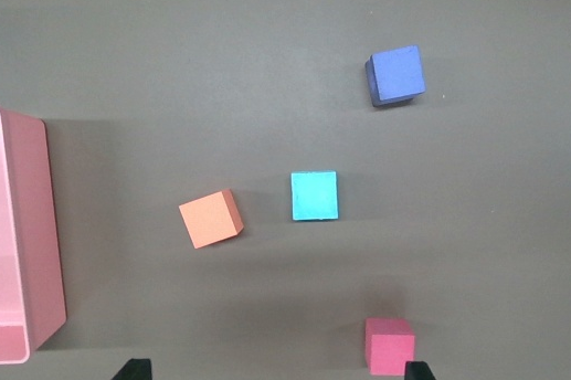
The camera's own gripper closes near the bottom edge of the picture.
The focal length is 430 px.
To center the sky-blue foam cube @ [315, 188] on the gripper's axis, what sideways and vertical motion is required, in cm? Count left and up as positive.
(-2.0, 5.5)
How distant is the block @ [211, 215] from the gripper fingertips, in cm?
40.9
would 30 cm of forward travel leave the gripper short of the sky-blue foam cube @ [315, 188]
yes
